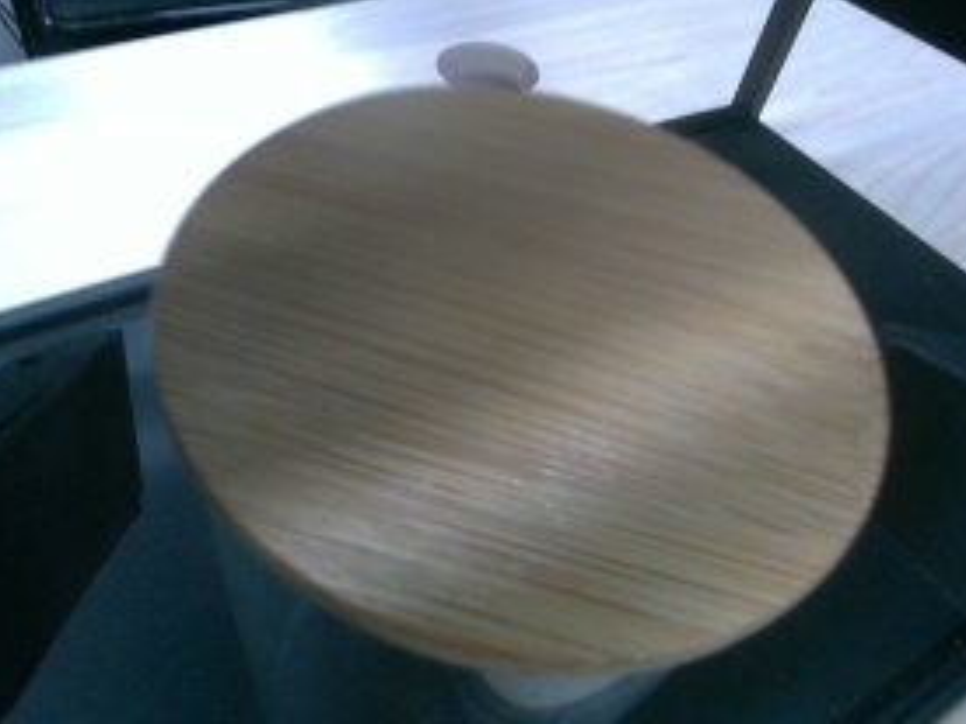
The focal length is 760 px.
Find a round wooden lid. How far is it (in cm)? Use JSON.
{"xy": [519, 375], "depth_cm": 6.5}
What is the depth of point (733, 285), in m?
0.075
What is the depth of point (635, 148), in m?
0.089
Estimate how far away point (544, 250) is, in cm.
7.6
